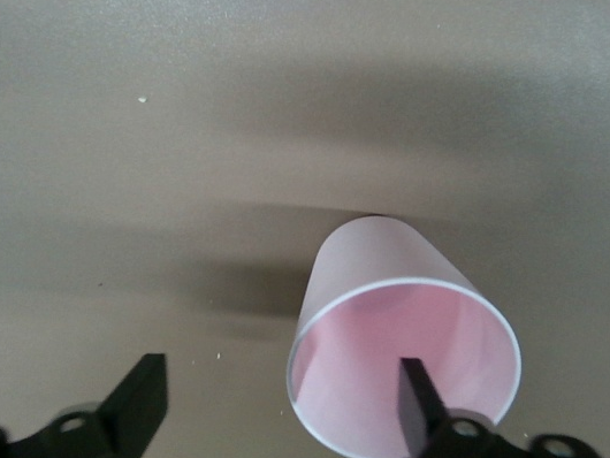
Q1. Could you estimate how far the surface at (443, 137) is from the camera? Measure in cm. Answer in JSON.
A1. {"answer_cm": 19.9}

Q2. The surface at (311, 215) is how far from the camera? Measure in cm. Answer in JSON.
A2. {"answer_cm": 21.3}

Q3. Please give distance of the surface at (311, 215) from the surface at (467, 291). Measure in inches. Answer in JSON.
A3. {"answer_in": 3.7}

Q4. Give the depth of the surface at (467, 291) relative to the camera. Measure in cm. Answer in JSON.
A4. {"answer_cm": 13.5}

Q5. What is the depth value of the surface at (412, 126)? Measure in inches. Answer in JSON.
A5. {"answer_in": 7.8}

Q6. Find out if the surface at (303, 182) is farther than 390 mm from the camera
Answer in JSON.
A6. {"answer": false}

